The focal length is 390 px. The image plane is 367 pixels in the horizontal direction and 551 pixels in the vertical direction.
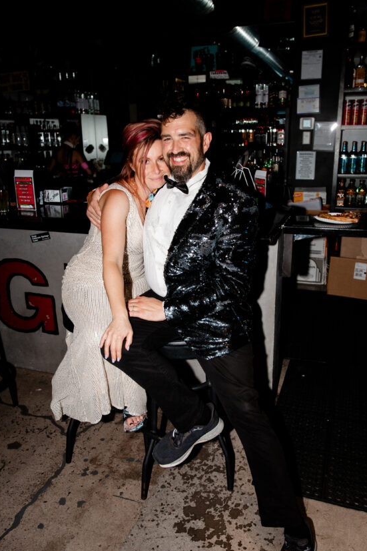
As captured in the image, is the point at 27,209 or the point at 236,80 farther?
the point at 236,80

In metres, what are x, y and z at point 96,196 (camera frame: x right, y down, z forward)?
(-0.46, -0.42, 2.11)

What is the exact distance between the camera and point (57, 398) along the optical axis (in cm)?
211

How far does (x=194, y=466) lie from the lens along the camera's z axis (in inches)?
81.9

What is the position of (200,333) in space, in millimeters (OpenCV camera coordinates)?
(70, 229, 1566)

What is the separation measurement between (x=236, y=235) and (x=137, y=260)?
0.65 m

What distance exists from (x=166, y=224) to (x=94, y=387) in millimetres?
921

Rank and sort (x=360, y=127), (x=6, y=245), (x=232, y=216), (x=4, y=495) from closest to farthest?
(x=232, y=216) < (x=4, y=495) < (x=6, y=245) < (x=360, y=127)

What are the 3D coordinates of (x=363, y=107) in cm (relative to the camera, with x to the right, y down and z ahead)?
(208, -194, 441)

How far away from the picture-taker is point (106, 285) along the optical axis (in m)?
1.67

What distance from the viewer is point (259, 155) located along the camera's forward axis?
18.4 feet

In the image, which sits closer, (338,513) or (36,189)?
(338,513)

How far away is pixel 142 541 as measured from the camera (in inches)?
66.5

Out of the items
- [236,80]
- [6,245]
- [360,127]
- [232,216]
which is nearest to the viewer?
[232,216]

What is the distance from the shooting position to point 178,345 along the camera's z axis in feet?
5.76

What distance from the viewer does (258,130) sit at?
6.11 m

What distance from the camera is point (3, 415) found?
8.37ft

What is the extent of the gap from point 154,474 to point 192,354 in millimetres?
740

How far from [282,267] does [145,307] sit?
1015 millimetres

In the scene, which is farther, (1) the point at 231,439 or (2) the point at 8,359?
(2) the point at 8,359

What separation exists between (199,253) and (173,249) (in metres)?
0.11

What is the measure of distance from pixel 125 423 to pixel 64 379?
0.42 metres

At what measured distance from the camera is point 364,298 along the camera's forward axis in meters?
4.10
